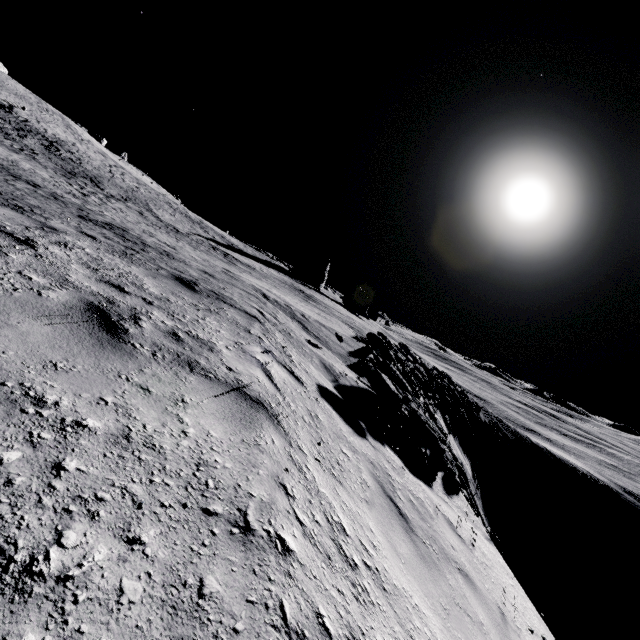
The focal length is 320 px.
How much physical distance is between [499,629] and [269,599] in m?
4.43

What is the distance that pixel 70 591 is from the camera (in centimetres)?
109

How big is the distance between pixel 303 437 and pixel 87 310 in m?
2.59

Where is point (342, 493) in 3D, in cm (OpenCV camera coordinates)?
(24, 182, 335)

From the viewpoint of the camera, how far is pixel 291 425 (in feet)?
11.6

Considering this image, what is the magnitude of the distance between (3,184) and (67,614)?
12238mm

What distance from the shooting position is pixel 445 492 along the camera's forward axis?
23.5ft

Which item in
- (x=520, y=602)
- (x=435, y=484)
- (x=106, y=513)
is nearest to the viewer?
(x=106, y=513)

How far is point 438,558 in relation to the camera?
4180 mm

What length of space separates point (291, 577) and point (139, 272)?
19.2 feet

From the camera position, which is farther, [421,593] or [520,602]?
[520,602]

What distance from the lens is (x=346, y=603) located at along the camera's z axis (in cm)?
190

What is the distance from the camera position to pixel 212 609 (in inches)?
49.7

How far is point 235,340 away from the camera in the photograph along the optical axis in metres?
4.76

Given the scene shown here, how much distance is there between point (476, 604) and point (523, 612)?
195cm

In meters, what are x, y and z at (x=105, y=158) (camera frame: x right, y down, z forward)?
(-33.75, -25.41, 50.34)

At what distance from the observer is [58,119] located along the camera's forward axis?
53219mm

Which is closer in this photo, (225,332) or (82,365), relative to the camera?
(82,365)

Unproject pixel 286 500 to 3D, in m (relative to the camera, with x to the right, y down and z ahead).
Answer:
(-0.23, 1.23, 2.18)

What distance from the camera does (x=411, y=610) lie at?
268cm

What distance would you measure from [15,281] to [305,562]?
3.47 metres

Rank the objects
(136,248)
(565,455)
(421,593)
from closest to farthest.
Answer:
(421,593) → (136,248) → (565,455)

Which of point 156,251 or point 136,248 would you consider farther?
point 156,251
